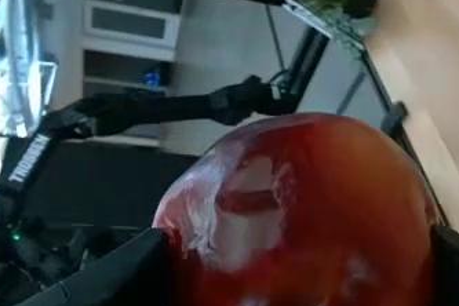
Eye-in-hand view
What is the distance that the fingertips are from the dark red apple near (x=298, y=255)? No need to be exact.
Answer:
My estimate: 1 in.
